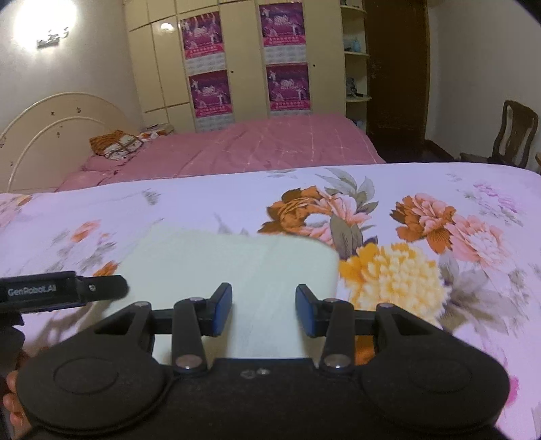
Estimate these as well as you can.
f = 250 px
Along the camera's viewing axis, the spot at pixel <434, 187> is 0.31 m out.
From the spot at pixel <375, 60> to the spot at pixel <434, 187> it is 2.82 m.
Of the spot at pixel <165, 206> and the spot at pixel <409, 146>, the shallower in depth is the spot at pixel <165, 206>.
Of the spot at pixel <374, 127> and the spot at pixel <375, 60>, the one with the larger depth is the spot at pixel <374, 127>.
Of the spot at pixel <451, 327> and the spot at pixel <238, 57>, the lower depth value goes to the spot at pixel <451, 327>.
In the real scene, the spot at pixel <374, 127> and the spot at pixel <238, 57> are separated by 1.78 m, point to point.
The actual distance between the spot at pixel <165, 206> and the spot at pixel <409, 146> is close to 3.14 m.
